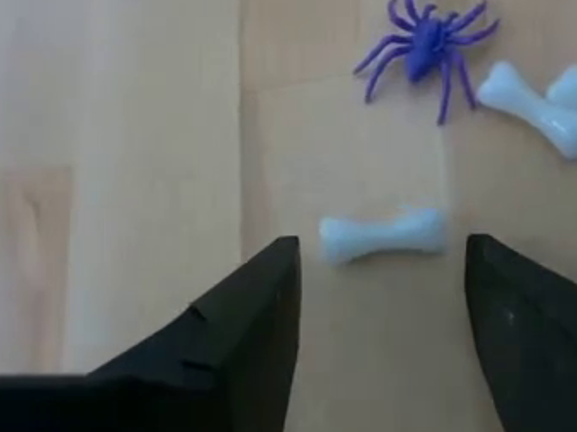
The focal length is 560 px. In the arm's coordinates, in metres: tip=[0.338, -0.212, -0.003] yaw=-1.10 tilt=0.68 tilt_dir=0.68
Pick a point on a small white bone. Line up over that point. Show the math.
Small white bone: pixel (381, 233)
Going straight down, the gripper lands at: (385, 263)
Gap right in the image ≈ -0.001 m
Gap up in the image ≈ 0.006 m
Image right, in the arm's axes = (cos(yaw), sin(yaw)) = (cos(-1.10), sin(-1.10)) = (0.454, -0.891)
Image up, in the arm's axes = (-sin(yaw), cos(yaw)) = (0.891, 0.454)
Move = gap right × image right + gap up × image up = -0.001 × (0.454, -0.891) + 0.006 × (0.891, 0.454) = (0.005, 0.004) m
New position = tip + move = (0.338, -0.212) + (0.005, 0.004) = (0.343, -0.208) m
Length of the move = √(0.005² + 0.004²) = 0.006 m
Lined up to begin with (within 0.02 m)? 0.006 < 0.02, so yes
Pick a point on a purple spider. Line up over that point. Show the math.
Purple spider: pixel (425, 43)
Going straight down, the gripper lands at: (385, 263)
Gap right in the image ≈ 0.010 m
Gap up in the image ≈ 0.046 m
Image right, in the arm's axes = (cos(yaw), sin(yaw)) = (cos(-1.10), sin(-1.10)) = (0.454, -0.891)
Image up, in the arm's axes = (-sin(yaw), cos(yaw)) = (0.891, 0.454)
Move = gap right × image right + gap up × image up = 0.010 × (0.454, -0.891) + 0.046 × (0.891, 0.454) = (0.046, 0.012) m
New position = tip + move = (0.338, -0.212) + (0.046, 0.012) = (0.384, -0.200) m
Length of the move = √(0.046² + 0.012²) = 0.048 m
Lined up to begin with (within 0.02 m)? 0.048 ≥ 0.02, so no
